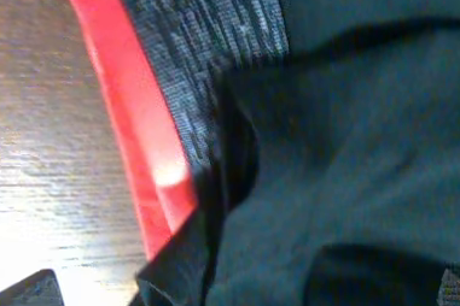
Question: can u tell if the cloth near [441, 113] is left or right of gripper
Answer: My answer: right.

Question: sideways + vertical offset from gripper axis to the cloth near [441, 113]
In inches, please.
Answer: Move 2.8 in right and 0.8 in up.

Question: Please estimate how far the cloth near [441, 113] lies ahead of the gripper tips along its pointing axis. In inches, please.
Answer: 2.6 in more.

